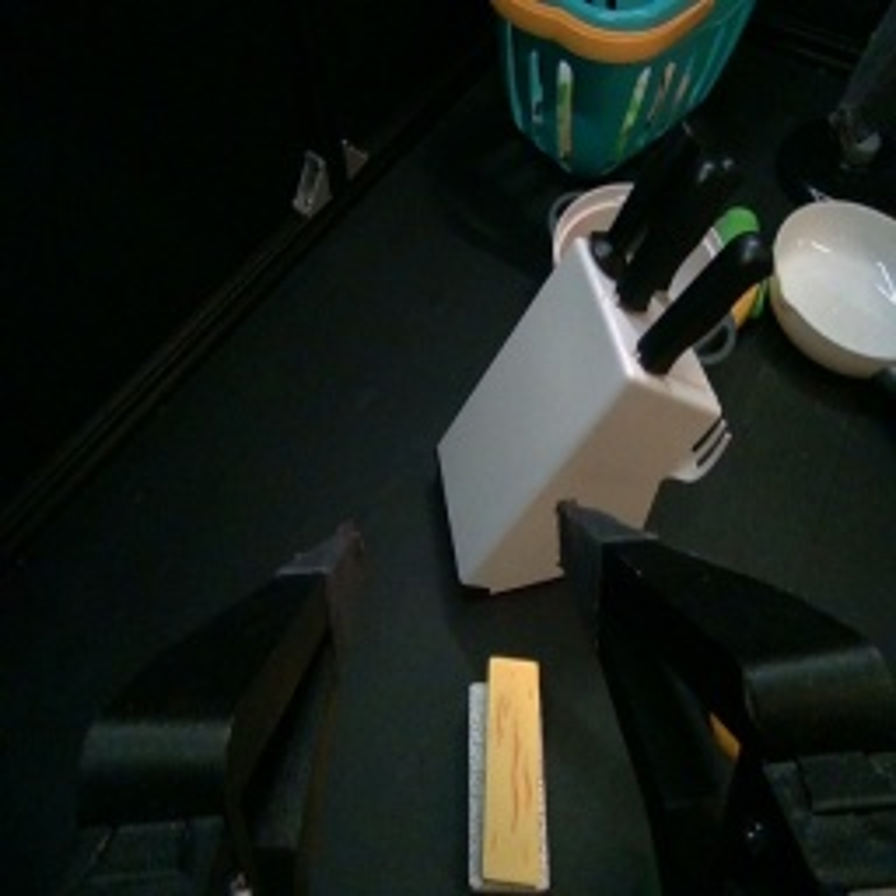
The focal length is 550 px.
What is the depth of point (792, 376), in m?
0.33
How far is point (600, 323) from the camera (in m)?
0.21
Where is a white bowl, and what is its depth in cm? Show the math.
Location: (834, 264)
Opposite edges: (833, 201), (833, 369)
Size in pixels = 369 - 201 = 168 px
Physical size ≈ 10.4 cm
Depth = focal length * physical size / size in pixels = 550 * 10.4 / 168 = 34.0 cm
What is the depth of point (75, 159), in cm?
29.1
